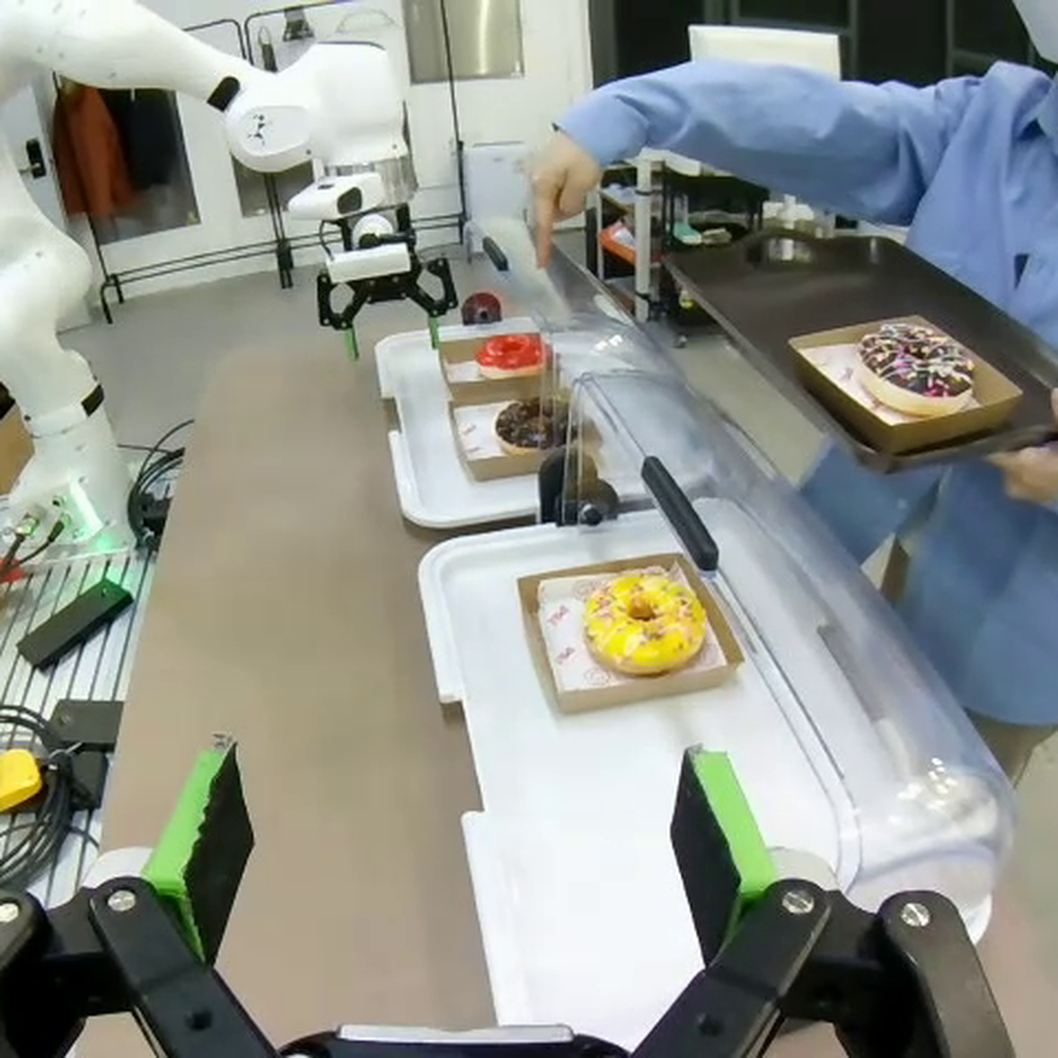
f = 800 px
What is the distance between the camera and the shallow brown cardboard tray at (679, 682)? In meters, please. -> Approx. 0.548m.
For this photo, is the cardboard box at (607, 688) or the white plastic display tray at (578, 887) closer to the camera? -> The white plastic display tray.
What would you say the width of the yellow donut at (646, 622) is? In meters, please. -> Approx. 0.090m.
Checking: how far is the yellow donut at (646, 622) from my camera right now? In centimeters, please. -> Approx. 57.9cm.
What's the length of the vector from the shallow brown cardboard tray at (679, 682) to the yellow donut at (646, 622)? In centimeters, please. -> Approx. 5.3cm.
